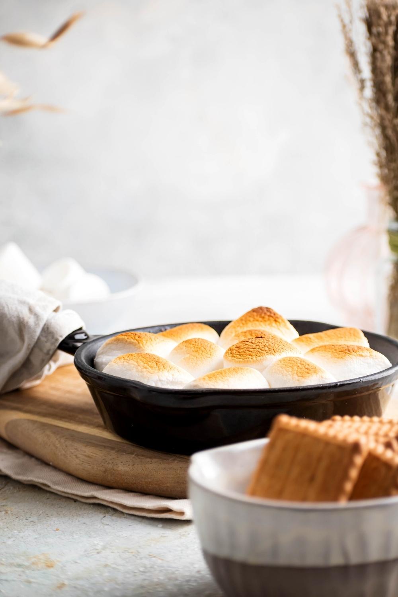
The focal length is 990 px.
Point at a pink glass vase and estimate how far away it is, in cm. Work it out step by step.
Pixel: (359, 266)
Edges: (347, 324), (375, 185)
Span in pixels = √((375 − 347)² + (324 − 185)²) = 142 px
Actual span ≈ 12.4 cm
Distance from the camera = focal length × actual span ÷ span in pixels = 990 × 12.4 ÷ 142 = 86.5 cm
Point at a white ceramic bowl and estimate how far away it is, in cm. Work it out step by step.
Pixel: (109, 304)
Edges: (86, 329), (133, 274)
Span in pixels = √((133 − 86)² + (329 − 274)²) = 72 px
Actual span ≈ 5.2 cm
Distance from the camera = focal length × actual span ÷ span in pixels = 990 × 5.2 ÷ 72 = 71.5 cm
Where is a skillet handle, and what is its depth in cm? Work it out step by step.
Pixel: (75, 341)
Edges: (58, 350), (97, 336)
Span in pixels = √((97 − 58)² + (350 − 336)²) = 41 px
Actual span ≈ 2.4 cm
Distance from the camera = focal length × actual span ÷ span in pixels = 990 × 2.4 ÷ 41 = 58.0 cm
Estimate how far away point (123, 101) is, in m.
1.237
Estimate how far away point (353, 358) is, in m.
0.498
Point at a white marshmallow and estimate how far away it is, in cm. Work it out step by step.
Pixel: (149, 371)
Edges: (108, 363), (192, 379)
Span in pixels = √((192 − 108)² + (379 − 363)²) = 86 px
Actual span ≈ 4.2 cm
Distance from the camera = focal length × actual span ÷ span in pixels = 990 × 4.2 ÷ 86 = 48.3 cm
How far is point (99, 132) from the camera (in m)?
1.248
